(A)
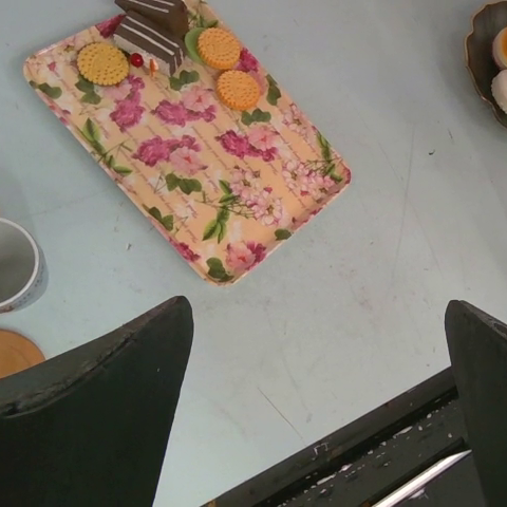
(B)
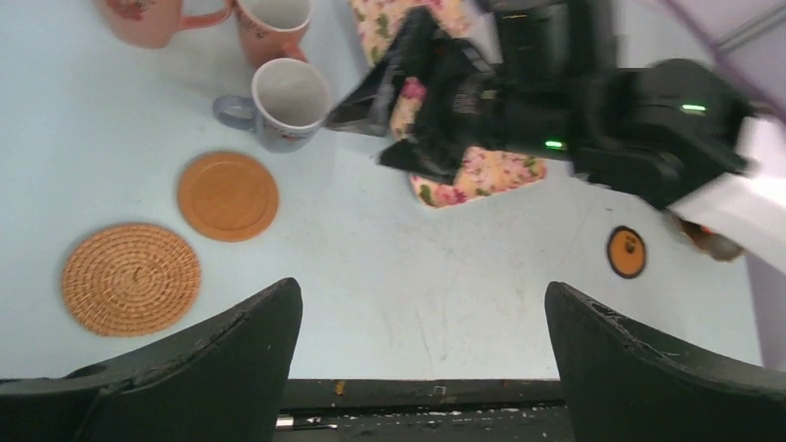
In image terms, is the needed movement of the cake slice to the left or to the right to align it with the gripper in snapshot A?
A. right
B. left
A
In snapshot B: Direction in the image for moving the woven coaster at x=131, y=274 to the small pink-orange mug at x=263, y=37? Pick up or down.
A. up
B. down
A
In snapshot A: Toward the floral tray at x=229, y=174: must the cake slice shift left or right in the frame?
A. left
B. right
B
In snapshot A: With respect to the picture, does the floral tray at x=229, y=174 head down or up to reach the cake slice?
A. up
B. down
A
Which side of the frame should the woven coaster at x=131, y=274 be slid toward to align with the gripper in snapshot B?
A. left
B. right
B
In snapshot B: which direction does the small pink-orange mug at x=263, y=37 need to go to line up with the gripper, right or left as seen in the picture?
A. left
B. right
B
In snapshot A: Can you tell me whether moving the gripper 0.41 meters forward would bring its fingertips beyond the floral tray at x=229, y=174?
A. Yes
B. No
A
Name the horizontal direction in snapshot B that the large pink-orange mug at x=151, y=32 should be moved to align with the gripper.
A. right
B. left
A
